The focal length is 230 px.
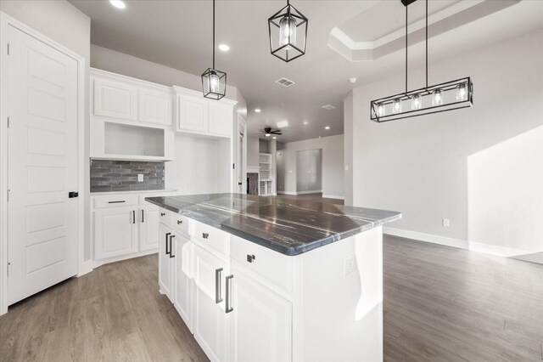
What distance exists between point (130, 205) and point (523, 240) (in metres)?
5.37

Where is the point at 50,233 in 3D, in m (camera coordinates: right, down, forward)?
(-2.26, 0.53, 2.40)

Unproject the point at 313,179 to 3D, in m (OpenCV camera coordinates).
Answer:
(2.45, -0.07, 13.67)

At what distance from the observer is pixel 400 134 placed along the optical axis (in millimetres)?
4328

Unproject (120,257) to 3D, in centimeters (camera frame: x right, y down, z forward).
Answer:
(-204, 102, 316)

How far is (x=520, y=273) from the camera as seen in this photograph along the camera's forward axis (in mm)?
2764

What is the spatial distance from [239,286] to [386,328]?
53.5 inches

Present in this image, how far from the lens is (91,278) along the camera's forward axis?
2668 mm

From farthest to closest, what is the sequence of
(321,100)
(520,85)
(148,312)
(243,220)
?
(321,100) > (520,85) > (148,312) > (243,220)

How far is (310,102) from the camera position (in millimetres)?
5965

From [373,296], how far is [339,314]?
13.6 inches

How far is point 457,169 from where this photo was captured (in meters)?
3.74

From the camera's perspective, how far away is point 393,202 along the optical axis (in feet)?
14.5

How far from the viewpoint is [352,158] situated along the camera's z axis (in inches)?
198

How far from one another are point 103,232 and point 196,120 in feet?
6.90

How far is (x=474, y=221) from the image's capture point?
11.8ft

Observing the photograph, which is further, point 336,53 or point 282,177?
point 282,177

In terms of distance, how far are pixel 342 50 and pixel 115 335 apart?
169 inches

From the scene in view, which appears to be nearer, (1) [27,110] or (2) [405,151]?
(1) [27,110]

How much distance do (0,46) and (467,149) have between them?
561 centimetres

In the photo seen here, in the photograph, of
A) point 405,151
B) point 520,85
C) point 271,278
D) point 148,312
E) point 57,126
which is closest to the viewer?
point 271,278

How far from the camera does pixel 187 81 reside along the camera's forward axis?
4.26 m

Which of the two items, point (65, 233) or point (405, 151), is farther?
point (405, 151)
